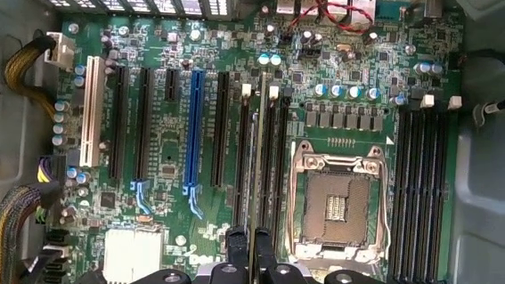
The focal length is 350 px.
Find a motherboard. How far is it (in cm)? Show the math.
Position in the image: (311, 132)
Endpoints: (53, 143), (455, 142)
Span in the image = sqrt((455 - 53)^2 + (143 - 142)^2) = 402 px
Real span: about 31.6 cm
Distance from the camera = focal length * real span / span in the image = 350 * 31.6 / 402 = 27.5 cm
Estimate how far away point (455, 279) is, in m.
0.265
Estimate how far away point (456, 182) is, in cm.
27.2
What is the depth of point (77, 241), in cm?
28.4
